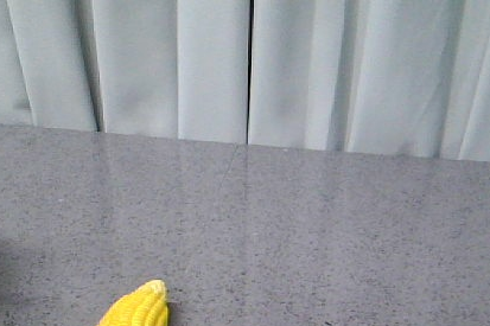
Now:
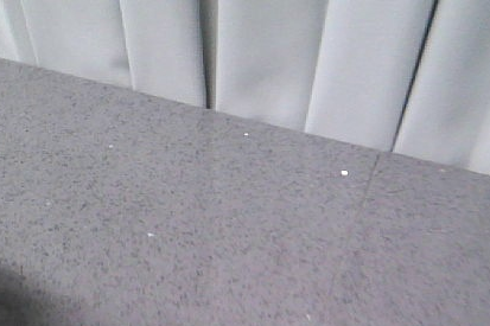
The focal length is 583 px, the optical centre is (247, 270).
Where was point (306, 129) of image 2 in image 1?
[179, 136]
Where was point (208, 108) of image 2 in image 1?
[99, 131]
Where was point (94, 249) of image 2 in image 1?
[15, 212]
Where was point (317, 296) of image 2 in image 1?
[198, 220]
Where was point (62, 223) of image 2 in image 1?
out of view
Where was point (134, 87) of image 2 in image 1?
[36, 123]
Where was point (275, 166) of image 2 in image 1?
[158, 157]
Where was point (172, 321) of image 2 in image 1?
[86, 243]
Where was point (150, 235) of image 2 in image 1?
[60, 200]
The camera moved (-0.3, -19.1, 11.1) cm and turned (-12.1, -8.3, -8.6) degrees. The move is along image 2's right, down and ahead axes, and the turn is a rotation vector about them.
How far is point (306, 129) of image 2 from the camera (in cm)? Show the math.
Same point in image 1: (179, 136)
Lens distortion: small
Corrected for the turn = (179, 136) rotated by (12.1, 8.3, 8.6) degrees = (294, -4)
Disparity in y = -4 - 129 = -133 px
Pixels from centre = -4 - 270 = -274 px
Depth = (focal length * move down - pixels from centre * move ahead) / disparity = (583 * (-19.1) - (-274) * 11.1) / (-133) = (-11135.3 - (-3041.4)) / (-133) = -8093.9 / (-133) = 60.9 cm
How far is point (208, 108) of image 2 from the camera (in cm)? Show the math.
Same point in image 1: (99, 131)
Lens distortion: small
Corrected for the turn = (99, 131) rotated by (12.1, 8.3, 8.6) degrees = (211, -19)
Disparity in y = -19 - 108 = -127 px
Pixels from centre = -19 - 270 = -289 px
Depth = (focal length * move down - pixels from centre * move ahead) / disparity = (583 * (-19.1) - (-289) * 11.1) / (-127) = (-11135.3 - (-3207.9)) / (-127) = -7927.4 / (-127) = 62.4 cm
